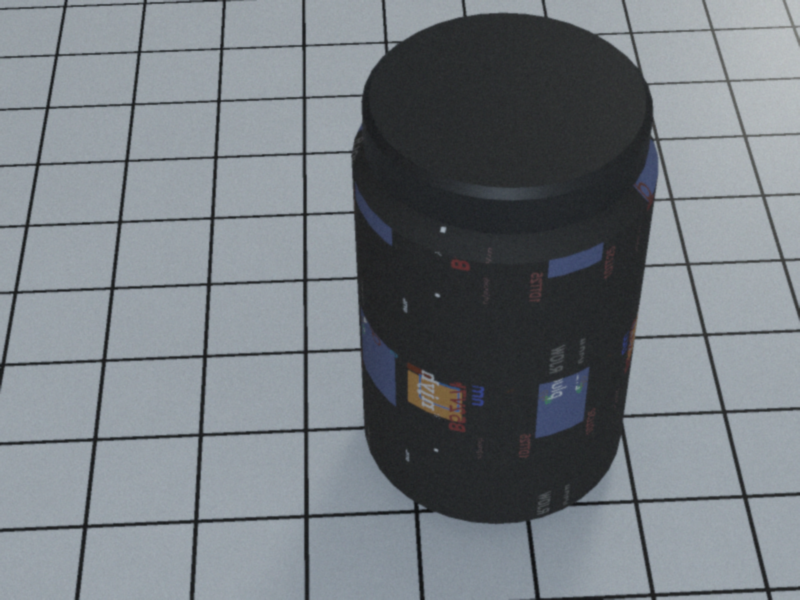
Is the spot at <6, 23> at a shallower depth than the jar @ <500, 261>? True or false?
False.
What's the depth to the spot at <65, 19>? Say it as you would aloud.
Twenty-five inches.
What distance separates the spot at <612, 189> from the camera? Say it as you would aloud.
Fifteen inches.
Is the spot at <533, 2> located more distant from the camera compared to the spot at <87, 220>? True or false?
True.
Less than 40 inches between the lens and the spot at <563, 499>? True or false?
True.
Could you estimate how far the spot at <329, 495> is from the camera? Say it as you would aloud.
Eighteen inches.
